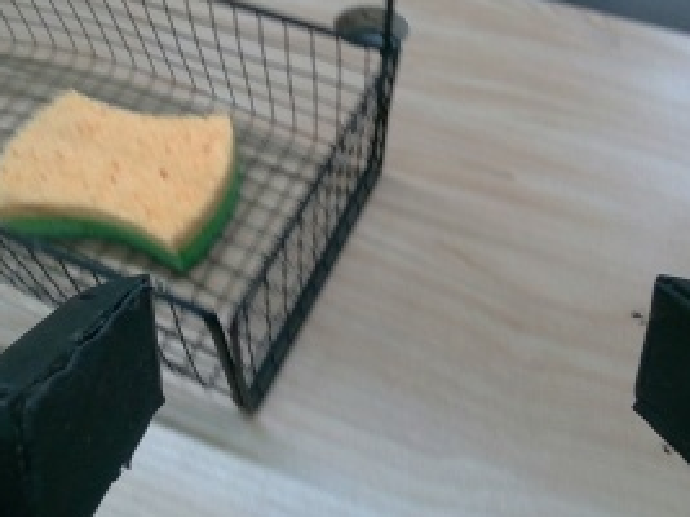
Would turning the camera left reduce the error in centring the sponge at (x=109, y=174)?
yes
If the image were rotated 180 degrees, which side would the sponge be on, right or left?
right
